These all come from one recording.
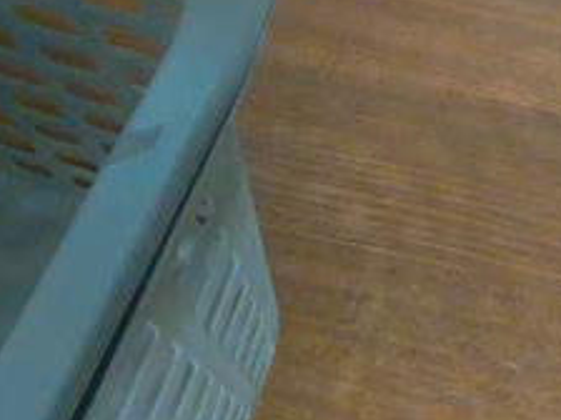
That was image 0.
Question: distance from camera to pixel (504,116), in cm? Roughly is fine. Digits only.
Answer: 46

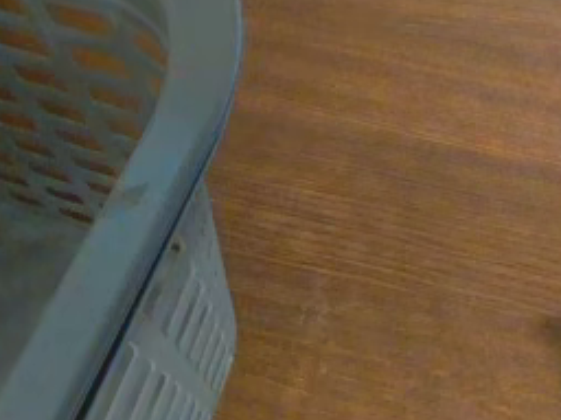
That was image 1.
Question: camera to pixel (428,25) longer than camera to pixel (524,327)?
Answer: Yes

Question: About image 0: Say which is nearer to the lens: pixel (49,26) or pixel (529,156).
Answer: pixel (49,26)

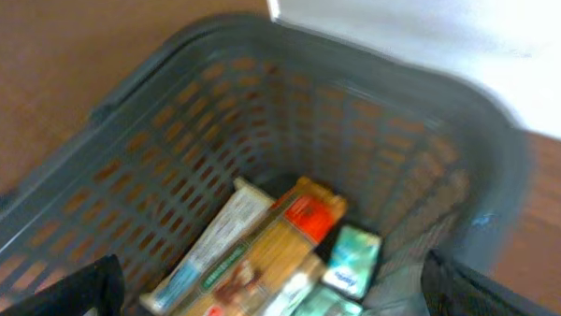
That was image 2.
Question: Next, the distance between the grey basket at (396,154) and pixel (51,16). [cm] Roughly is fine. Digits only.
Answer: 35

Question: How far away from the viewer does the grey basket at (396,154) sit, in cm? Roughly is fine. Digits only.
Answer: 28

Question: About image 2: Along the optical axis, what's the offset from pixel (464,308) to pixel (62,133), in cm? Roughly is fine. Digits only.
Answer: 25

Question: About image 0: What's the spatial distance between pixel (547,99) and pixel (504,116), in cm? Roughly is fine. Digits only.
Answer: 3

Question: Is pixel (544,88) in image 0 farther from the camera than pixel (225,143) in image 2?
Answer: Yes

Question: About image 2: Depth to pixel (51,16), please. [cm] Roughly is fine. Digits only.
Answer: 28

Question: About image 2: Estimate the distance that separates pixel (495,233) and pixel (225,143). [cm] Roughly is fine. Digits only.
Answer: 30

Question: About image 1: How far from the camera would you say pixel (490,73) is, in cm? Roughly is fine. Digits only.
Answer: 49

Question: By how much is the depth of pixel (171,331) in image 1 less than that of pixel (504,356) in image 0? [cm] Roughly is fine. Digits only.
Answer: 14

